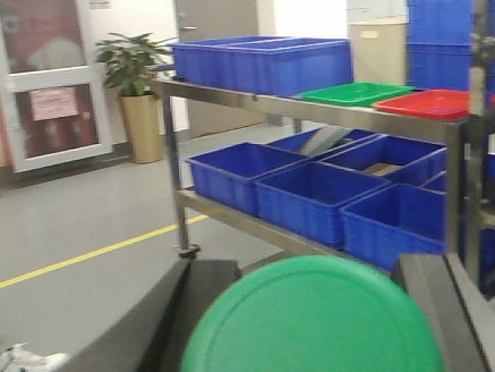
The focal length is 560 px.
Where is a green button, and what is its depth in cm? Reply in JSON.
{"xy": [313, 370], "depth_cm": 7.0}
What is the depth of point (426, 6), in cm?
187.0
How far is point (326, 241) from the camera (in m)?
1.861
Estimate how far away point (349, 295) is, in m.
0.079
